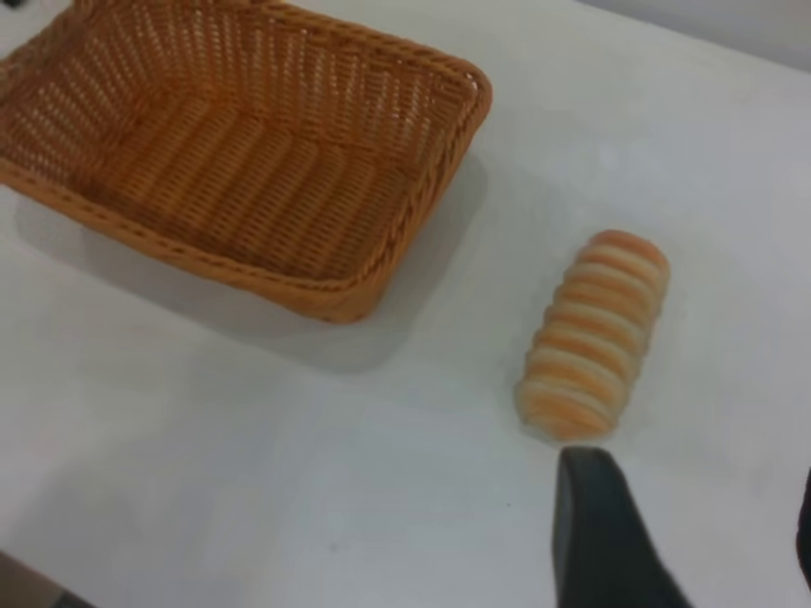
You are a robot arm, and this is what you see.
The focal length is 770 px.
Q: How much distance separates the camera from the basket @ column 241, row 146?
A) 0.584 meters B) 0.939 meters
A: A
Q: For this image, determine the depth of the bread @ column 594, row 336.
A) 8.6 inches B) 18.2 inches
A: B
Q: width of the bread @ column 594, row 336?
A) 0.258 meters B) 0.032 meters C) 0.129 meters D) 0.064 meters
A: D
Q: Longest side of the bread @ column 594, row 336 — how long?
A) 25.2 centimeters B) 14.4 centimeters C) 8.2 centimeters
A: B
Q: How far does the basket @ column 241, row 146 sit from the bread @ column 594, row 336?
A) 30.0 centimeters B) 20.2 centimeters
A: A
